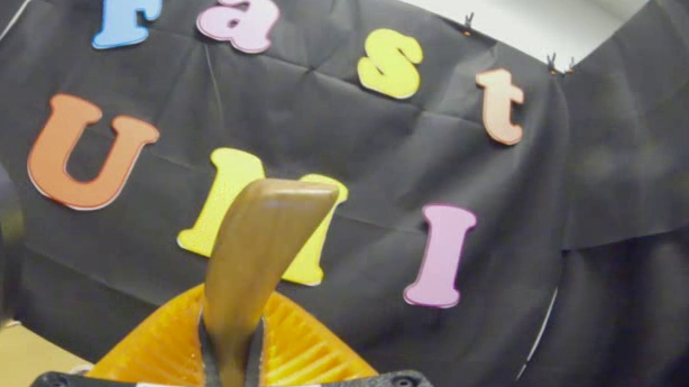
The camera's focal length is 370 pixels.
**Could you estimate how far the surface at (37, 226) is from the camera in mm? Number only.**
656

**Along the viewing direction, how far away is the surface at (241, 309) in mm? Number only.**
106

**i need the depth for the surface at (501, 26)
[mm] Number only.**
1486

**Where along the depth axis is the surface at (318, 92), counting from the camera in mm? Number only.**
1038

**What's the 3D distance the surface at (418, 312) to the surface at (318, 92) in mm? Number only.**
767

